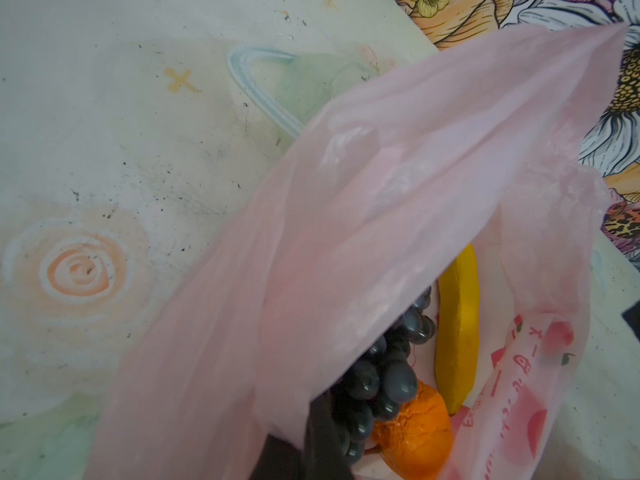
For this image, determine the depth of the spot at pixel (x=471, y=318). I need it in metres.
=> 0.239 m
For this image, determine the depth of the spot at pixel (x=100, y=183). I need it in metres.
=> 0.144 m
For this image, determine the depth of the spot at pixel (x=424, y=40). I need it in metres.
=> 0.395 m
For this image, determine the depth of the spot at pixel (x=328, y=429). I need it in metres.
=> 0.071 m
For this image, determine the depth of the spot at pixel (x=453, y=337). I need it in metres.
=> 0.234 m
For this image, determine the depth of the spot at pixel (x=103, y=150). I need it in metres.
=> 0.148 m
